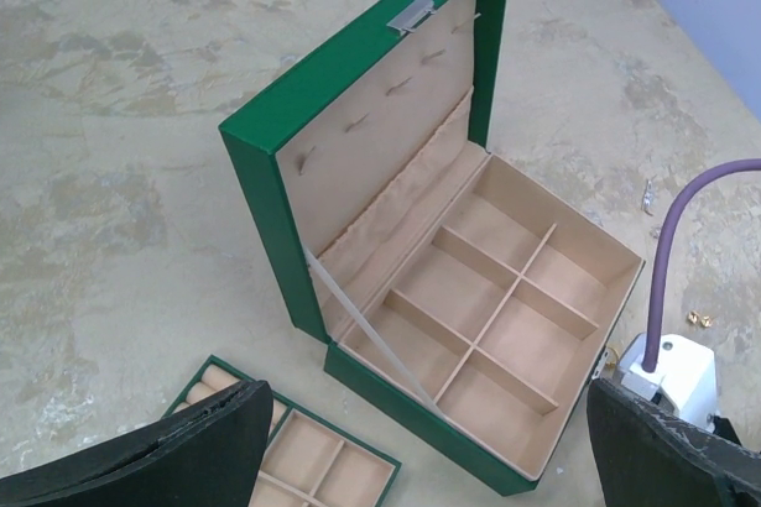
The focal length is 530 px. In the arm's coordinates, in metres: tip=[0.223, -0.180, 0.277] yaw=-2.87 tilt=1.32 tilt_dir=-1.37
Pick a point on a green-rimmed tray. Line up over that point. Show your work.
Green-rimmed tray: at (319, 470)
Where the gripper would land: (343, 502)
Error right in the picture ≈ -0.019 m
Error up in the picture ≈ 0.021 m
Picture right, in the arm's axes = (cos(yaw), sin(yaw)) = (cos(-2.87), sin(-2.87)) = (-0.963, -0.268)
Picture up, in the arm's axes = (-sin(yaw), cos(yaw)) = (0.268, -0.963)
Move = error right × picture right + error up × picture up = -0.019 × (-0.963, -0.268) + 0.021 × (0.268, -0.963) = (0.024, -0.015) m
Goal = tip + move = (0.223, -0.180) + (0.024, -0.015) = (0.247, -0.195) m
Length of the move = √(0.024² + (-0.015)²) = 0.028 m
Lined up to begin with (within 0.02 m)? 0.028 ≥ 0.02, so no
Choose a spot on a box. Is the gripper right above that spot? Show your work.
Box: at (417, 419)
Where the gripper would land: (343, 502)
Error right in the picture ≈ 0.045 m
Error up in the picture ≈ 0.054 m
Picture right, in the arm's axes = (cos(yaw), sin(yaw)) = (cos(-2.87), sin(-2.87)) = (-0.963, -0.268)
Picture up, in the arm's axes = (-sin(yaw), cos(yaw)) = (0.268, -0.963)
Move = error right × picture right + error up × picture up = 0.045 × (-0.963, -0.268) + 0.054 × (0.268, -0.963) = (-0.029, -0.064) m
Goal = tip + move = (0.223, -0.180) + (-0.029, -0.064) = (0.194, -0.244) m
Length of the move = √((-0.029)² + (-0.064)²) = 0.070 m
Lined up (within 0.02 m)? 0.070 ≥ 0.02, so no
